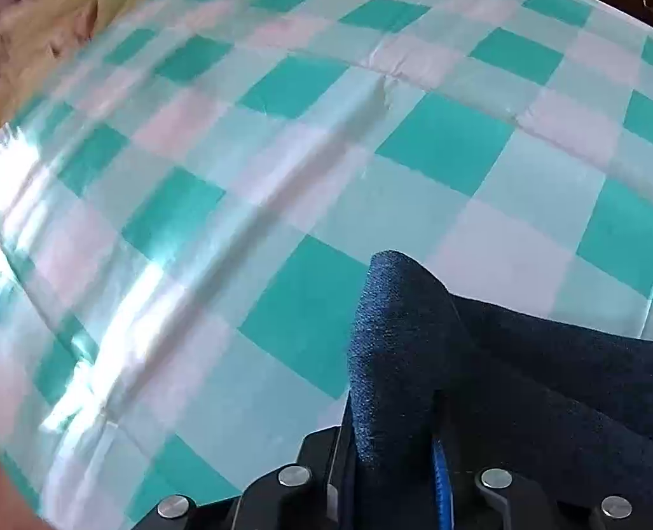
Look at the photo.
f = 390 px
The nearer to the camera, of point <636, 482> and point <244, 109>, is point <636, 482>.
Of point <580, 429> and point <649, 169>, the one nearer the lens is point <580, 429>.
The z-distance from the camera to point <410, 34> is 245mm.
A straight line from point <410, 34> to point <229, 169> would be 161mm long.
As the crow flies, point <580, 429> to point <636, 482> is 35mm.
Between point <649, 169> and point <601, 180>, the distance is 42mm.
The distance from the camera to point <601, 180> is 166mm.
